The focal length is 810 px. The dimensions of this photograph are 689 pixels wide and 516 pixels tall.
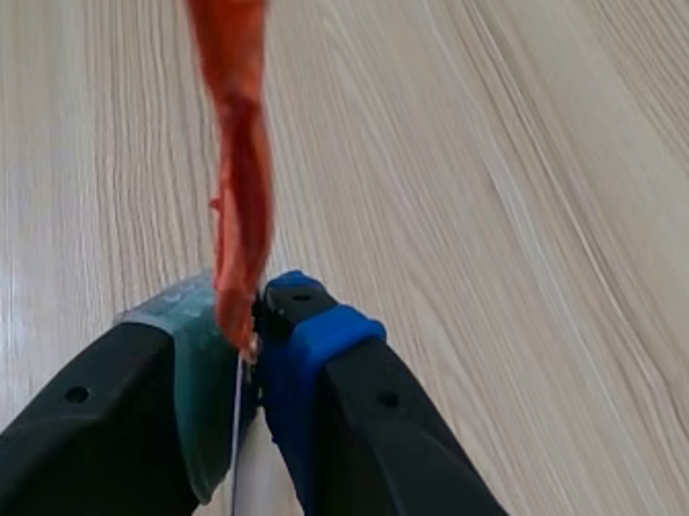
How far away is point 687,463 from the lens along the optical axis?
0.37 meters

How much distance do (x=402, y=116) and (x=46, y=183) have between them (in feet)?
0.71

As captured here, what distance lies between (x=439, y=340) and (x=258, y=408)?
0.968ft

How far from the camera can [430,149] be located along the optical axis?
0.48 metres

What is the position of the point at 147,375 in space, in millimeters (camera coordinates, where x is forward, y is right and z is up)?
(95, -23, -14)

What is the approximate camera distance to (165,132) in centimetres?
49.2

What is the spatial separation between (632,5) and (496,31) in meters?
0.10

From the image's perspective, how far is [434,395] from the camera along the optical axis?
388 mm

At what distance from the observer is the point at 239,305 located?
0.10 m

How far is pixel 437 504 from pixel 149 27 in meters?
0.53

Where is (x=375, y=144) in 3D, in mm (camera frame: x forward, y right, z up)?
(481, 18, 67)

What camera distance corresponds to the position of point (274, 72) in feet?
1.71

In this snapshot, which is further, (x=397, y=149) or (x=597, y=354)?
(x=397, y=149)

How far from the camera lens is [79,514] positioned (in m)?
0.08

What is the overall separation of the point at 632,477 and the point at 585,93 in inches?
9.69

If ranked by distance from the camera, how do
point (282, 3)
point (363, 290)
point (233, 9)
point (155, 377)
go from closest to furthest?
1. point (233, 9)
2. point (155, 377)
3. point (363, 290)
4. point (282, 3)

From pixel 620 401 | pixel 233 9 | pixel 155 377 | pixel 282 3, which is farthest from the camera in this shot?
pixel 282 3

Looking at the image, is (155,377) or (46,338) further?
(46,338)

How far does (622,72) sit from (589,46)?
0.099 ft

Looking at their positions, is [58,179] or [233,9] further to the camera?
[58,179]

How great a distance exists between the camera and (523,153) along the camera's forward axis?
1.560ft

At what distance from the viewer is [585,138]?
0.48 meters

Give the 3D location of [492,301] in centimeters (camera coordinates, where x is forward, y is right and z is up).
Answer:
(41.8, 7.7, -2.3)
